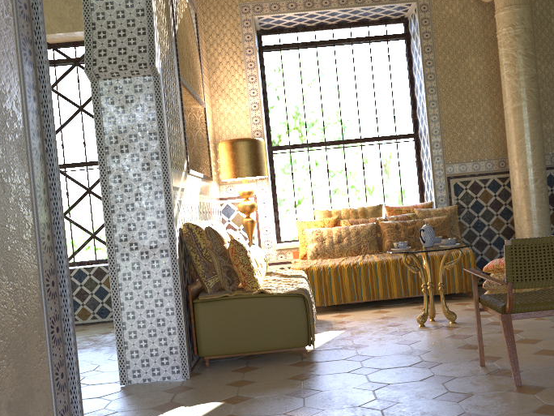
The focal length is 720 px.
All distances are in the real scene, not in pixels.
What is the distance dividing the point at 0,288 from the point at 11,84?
0.99m

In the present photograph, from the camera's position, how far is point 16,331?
3232 mm

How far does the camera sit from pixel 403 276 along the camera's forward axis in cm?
1090

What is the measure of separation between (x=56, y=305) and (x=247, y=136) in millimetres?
8779

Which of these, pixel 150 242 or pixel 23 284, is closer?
pixel 23 284

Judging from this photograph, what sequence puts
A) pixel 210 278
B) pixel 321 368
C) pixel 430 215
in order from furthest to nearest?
1. pixel 430 215
2. pixel 210 278
3. pixel 321 368

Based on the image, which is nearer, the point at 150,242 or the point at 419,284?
the point at 150,242

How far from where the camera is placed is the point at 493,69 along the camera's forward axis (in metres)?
12.2

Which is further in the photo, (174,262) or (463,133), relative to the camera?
(463,133)

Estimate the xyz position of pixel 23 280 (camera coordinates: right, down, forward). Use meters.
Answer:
(-1.17, 0.34, 3.37)

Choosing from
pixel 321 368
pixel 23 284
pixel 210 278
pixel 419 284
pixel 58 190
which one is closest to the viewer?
pixel 23 284

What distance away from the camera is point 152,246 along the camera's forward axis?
289 inches

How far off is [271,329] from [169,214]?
1644mm

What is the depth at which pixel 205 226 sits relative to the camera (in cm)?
825

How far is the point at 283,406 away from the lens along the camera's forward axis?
594 cm

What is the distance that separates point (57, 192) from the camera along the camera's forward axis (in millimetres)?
3871

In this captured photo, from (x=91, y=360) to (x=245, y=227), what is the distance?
345cm

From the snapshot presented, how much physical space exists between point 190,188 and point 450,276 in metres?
4.41

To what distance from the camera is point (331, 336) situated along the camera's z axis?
8892mm

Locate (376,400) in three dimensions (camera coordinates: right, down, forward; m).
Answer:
(0.81, 1.58, 5.80)

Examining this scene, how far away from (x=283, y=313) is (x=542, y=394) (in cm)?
299

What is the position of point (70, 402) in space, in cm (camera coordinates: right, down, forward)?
(-109, 103, 384)

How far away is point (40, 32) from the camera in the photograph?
388 centimetres
